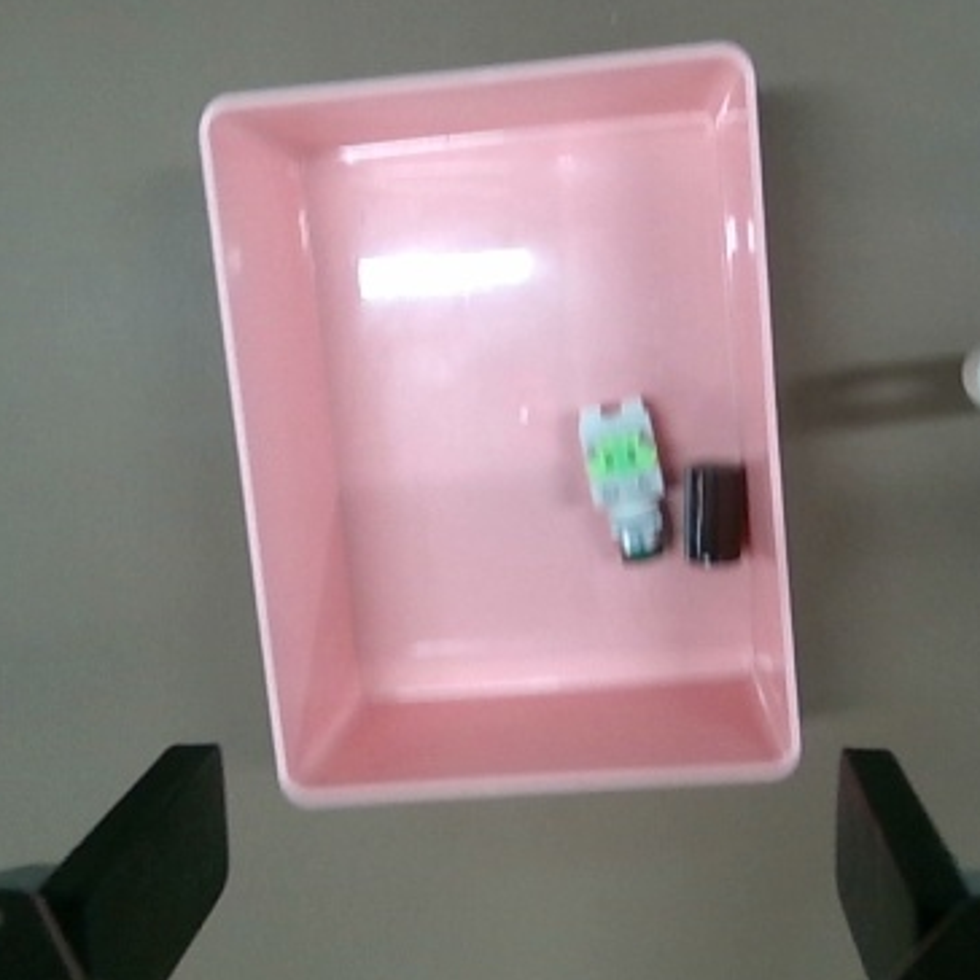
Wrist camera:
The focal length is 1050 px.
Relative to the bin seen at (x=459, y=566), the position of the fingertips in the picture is lower.
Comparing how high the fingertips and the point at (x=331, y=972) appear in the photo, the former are higher.
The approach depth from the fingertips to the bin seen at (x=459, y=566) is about 40 centimeters.
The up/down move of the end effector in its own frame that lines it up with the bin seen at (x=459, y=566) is 6 centimeters down.
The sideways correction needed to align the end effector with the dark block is 7 centimeters to the right.
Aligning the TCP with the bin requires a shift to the left.
